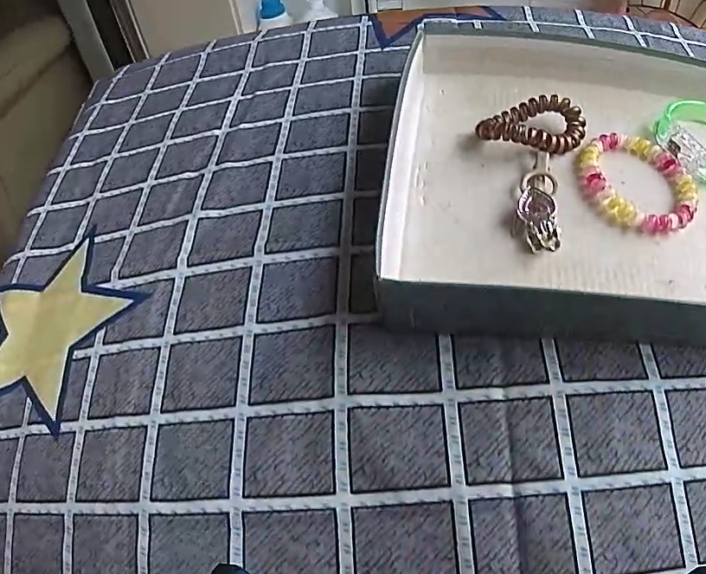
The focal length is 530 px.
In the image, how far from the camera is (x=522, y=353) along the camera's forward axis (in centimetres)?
20.6

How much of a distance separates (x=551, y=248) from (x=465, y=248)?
0.128ft

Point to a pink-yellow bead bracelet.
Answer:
(637, 184)

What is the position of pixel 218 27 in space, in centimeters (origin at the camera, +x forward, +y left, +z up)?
(104.9, 31.3, 57.5)

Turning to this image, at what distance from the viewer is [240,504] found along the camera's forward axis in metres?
0.189

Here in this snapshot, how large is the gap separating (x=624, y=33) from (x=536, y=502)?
376 mm

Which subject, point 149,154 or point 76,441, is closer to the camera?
point 76,441

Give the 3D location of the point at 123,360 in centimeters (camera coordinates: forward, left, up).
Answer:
(24.1, 11.2, -2.9)

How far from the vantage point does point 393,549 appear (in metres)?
0.170

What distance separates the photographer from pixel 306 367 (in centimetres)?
22.0

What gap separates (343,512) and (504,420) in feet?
0.232

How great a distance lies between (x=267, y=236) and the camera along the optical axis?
26.7cm

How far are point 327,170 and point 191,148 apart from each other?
4.07 inches

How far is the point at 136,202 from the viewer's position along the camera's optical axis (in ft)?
1.016

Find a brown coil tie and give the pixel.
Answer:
(531, 123)

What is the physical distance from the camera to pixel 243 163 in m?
0.309

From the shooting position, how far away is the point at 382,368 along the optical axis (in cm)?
21.3

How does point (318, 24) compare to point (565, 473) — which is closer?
point (565, 473)

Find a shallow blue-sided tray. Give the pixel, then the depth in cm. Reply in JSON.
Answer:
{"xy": [651, 327], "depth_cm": 18.8}

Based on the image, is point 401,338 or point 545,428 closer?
point 545,428
